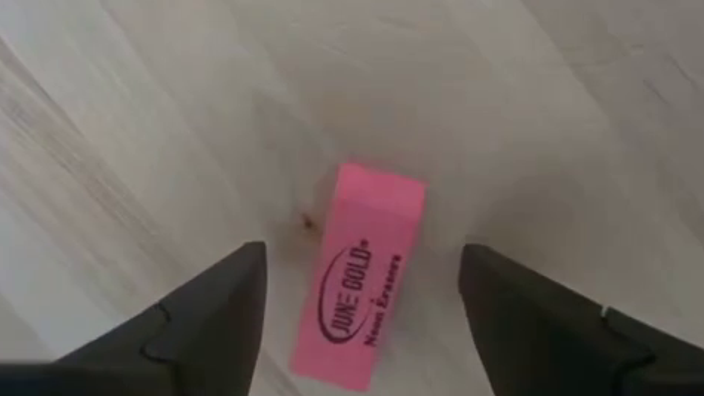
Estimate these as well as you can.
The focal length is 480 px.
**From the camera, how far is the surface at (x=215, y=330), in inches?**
approx. 2.6 in

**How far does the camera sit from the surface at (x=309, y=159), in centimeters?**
approx. 10.2 cm

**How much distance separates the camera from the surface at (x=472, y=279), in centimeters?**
approx. 10.0 cm

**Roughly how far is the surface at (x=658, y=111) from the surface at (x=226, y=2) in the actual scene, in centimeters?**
approx. 8.8 cm

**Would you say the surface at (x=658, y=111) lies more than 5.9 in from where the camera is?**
nope

